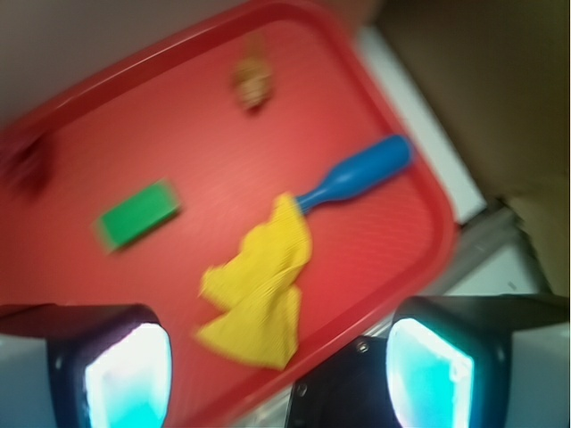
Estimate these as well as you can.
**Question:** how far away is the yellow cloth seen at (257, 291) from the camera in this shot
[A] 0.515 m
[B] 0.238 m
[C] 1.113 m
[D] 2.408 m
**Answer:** B

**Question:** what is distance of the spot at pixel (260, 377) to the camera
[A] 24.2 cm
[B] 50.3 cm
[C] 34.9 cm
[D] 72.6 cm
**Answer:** A

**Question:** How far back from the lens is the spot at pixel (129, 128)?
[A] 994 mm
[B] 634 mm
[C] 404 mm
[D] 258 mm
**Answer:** D

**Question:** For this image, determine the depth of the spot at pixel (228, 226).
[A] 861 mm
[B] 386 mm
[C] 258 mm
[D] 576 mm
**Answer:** C

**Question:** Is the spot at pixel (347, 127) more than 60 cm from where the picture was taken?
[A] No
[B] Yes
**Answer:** A

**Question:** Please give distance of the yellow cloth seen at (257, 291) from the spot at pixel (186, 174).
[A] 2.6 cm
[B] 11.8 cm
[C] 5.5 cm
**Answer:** B

